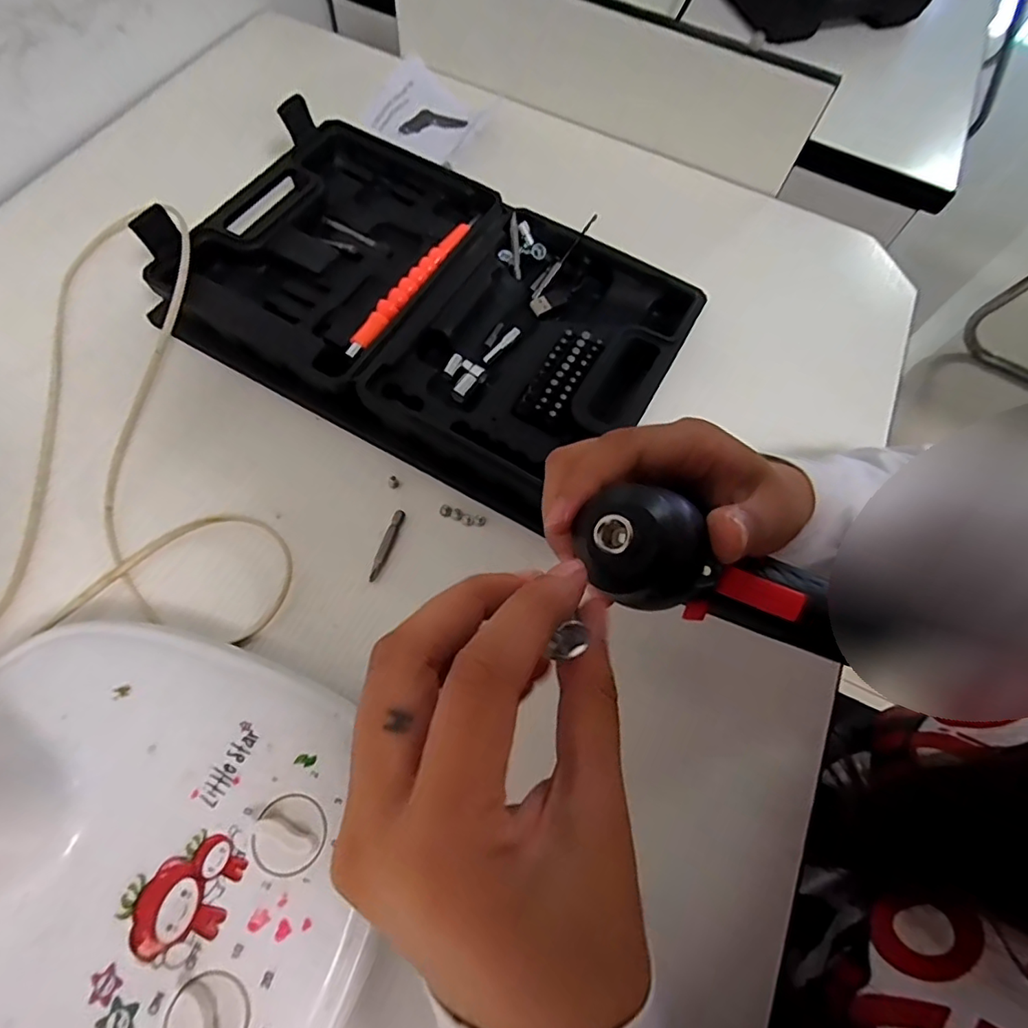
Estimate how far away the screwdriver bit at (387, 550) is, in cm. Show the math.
Opposite edges: (402, 510), (370, 583)
Actual size ≈ 4.9 cm
Size in pixels = sqrt((402 - 370)^2 + (583 - 510)^2) = 80 px
Focal length ≈ 550 px
Distance from the camera = focal length * actual size / size in pixels = 550 * 4.9 / 80 = 33.7 cm
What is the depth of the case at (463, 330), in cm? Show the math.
Opposite edges: (223, 201), (634, 425)
Actual size ≈ 34.2 cm
Size in pixels = sqrt((634 - 223)^2 + (425 - 201)^2) = 468 px
Distance from the camera = focal length * actual size / size in pixels = 550 * 34.2 / 468 = 40.2 cm
